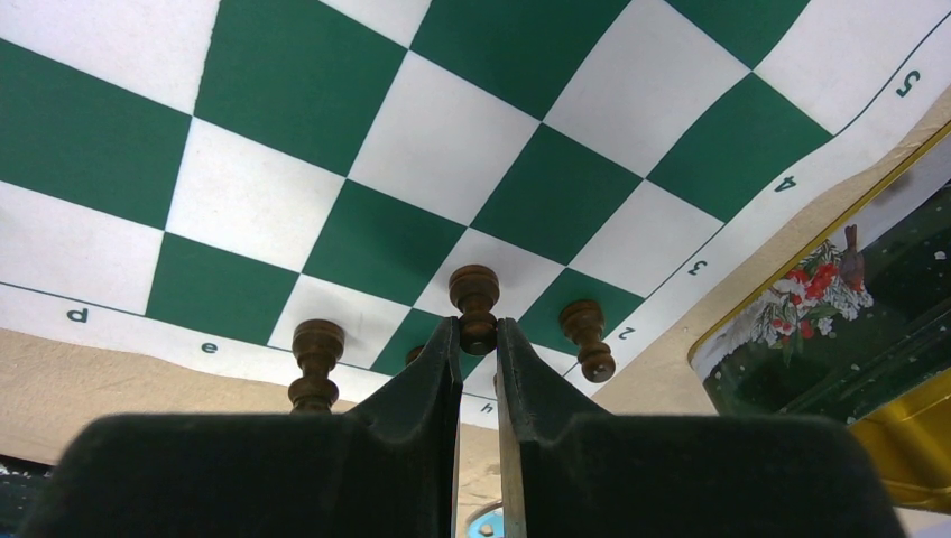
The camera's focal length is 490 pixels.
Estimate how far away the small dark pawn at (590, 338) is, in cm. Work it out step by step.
Physical span ≈ 2.9 cm
Opposite edges: (573, 302), (609, 378)
Apparent span = √((609 − 573)² + (378 − 302)²) = 84 px
Distance from the camera = focal length × physical span / apparent span = 490 × 2.9 / 84 = 16.9 cm
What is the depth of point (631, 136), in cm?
12.9
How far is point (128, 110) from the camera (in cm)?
10.8
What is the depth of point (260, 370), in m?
0.175
